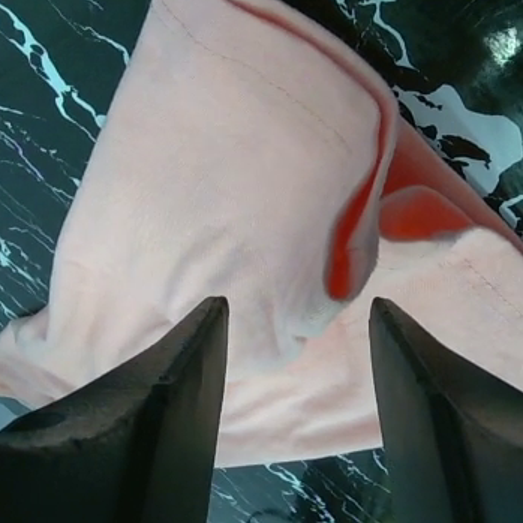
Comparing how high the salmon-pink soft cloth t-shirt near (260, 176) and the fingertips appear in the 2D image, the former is higher.
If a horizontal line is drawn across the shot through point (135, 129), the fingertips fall below it.
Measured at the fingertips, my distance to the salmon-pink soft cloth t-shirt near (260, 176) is 7 centimetres.
